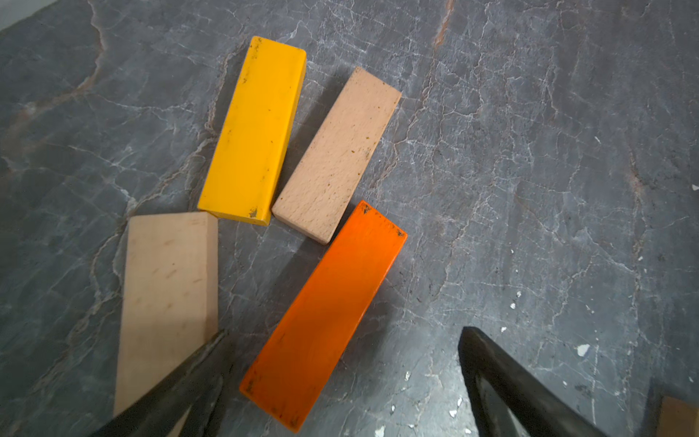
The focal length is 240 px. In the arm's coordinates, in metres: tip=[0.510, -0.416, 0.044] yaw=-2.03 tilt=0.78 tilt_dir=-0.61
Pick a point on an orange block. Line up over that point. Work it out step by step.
Orange block: at (285, 380)
Going straight down, the gripper lands at: (345, 343)
Gap right in the image ≈ -0.024 m
Gap up in the image ≈ -0.012 m
Image right, in the arm's axes = (cos(yaw), sin(yaw)) = (cos(-2.03), sin(-2.03)) = (-0.443, -0.896)
Image up, in the arm's axes = (-sin(yaw), cos(yaw)) = (0.896, -0.443)
Move = gap right * image right + gap up * image up = -0.024 * (-0.443, -0.896) + (-0.012) * (0.896, -0.443) = (0.000, 0.027) m
Goal = tip + move = (0.510, -0.416) + (0.000, 0.027) = (0.510, -0.389) m
Distance to move = sqrt(0.000^2 + 0.027^2) = 0.027 m
Already lined up (within 0.02 m)? 0.027 >= 0.02, so no
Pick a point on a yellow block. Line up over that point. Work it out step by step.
Yellow block: at (251, 149)
Going straight down, the gripper lands at: (345, 343)
Gap right in the image ≈ -0.045 m
Gap up in the image ≈ 0.078 m
Image right, in the arm's axes = (cos(yaw), sin(yaw)) = (cos(-2.03), sin(-2.03)) = (-0.443, -0.896)
Image up, in the arm's axes = (-sin(yaw), cos(yaw)) = (0.896, -0.443)
Move = gap right * image right + gap up * image up = -0.045 * (-0.443, -0.896) + 0.078 * (0.896, -0.443) = (0.090, 0.006) m
Goal = tip + move = (0.510, -0.416) + (0.090, 0.006) = (0.600, -0.410) m
Distance to move = sqrt(0.090^2 + 0.006^2) = 0.090 m
Already lined up (within 0.02 m)? 0.090 >= 0.02, so no
